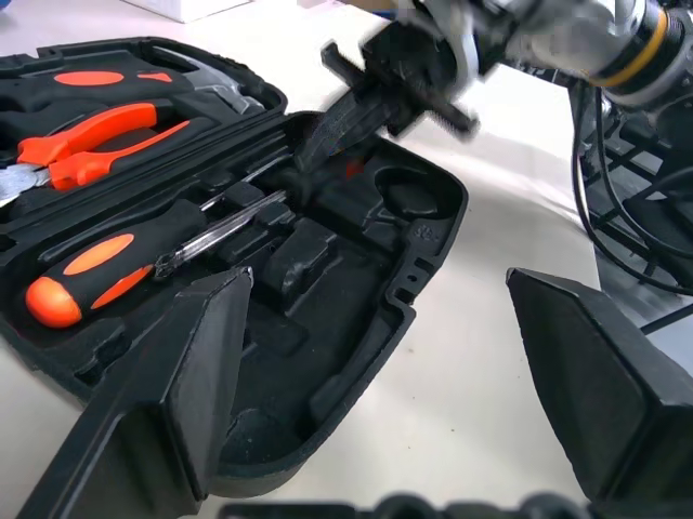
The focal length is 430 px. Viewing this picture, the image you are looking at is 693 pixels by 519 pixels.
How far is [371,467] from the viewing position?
153 mm

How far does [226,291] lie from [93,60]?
0.271 m

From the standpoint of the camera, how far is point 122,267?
169 millimetres

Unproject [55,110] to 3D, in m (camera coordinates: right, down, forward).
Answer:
(-0.149, -0.077, 0.217)

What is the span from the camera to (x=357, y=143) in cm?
26.3

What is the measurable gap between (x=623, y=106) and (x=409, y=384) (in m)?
0.250

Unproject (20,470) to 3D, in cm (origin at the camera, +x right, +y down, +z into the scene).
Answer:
(-9.6, 6.2, 12.4)

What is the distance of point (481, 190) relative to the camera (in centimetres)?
32.9

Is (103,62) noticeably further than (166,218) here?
Yes

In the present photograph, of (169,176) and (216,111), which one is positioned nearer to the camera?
(169,176)

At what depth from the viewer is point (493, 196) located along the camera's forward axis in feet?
1.078

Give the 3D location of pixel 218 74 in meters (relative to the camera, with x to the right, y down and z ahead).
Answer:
(-0.096, -0.139, 0.317)

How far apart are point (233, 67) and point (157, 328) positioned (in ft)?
0.992

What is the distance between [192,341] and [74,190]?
15.2 centimetres

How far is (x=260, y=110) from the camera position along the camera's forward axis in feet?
0.971

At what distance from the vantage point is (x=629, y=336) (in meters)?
0.067

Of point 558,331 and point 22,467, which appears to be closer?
point 558,331

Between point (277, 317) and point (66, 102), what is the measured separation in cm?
16.5

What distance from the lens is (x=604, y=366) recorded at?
6.7 cm

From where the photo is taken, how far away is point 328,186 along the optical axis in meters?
0.247

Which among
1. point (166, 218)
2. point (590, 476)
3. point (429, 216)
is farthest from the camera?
point (429, 216)

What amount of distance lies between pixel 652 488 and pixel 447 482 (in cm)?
10.7

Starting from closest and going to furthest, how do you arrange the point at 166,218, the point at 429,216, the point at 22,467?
the point at 22,467
the point at 166,218
the point at 429,216
